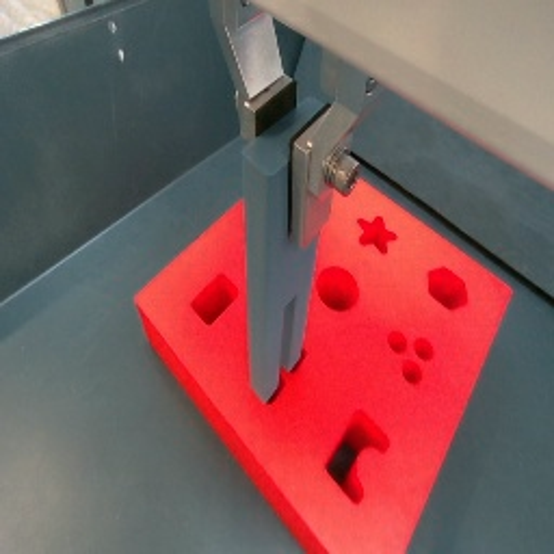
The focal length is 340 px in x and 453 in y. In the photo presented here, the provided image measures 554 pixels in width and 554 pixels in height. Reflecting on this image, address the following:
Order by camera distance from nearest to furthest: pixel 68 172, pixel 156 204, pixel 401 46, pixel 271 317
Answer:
pixel 401 46
pixel 271 317
pixel 68 172
pixel 156 204

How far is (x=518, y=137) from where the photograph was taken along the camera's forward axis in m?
0.063

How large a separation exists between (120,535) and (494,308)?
0.317 m

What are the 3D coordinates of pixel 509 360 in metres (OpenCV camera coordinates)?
(0.222, 0.058, 0.311)

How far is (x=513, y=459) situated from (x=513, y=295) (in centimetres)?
13.9

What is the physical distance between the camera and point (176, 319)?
0.858 feet

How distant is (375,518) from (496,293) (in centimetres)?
18.4

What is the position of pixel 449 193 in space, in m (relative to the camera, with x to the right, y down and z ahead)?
(0.206, -0.072, 0.388)

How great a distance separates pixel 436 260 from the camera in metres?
0.301

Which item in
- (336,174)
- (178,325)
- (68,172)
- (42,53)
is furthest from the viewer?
(68,172)

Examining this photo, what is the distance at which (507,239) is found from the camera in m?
0.359

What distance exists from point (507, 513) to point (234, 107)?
0.424 m

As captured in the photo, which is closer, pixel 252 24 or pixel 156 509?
pixel 252 24

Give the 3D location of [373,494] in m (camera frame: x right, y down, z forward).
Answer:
(0.063, 0.101, 0.207)

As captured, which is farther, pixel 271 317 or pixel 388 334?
pixel 388 334

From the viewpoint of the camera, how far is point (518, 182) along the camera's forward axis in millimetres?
346

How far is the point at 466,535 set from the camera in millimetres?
241

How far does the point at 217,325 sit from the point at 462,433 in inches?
8.32

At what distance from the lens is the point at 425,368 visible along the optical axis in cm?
24.9

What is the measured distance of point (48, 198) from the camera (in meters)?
0.326

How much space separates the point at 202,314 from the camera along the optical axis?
0.288m

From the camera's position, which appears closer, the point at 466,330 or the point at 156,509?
the point at 156,509

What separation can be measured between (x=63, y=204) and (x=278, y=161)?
300 millimetres
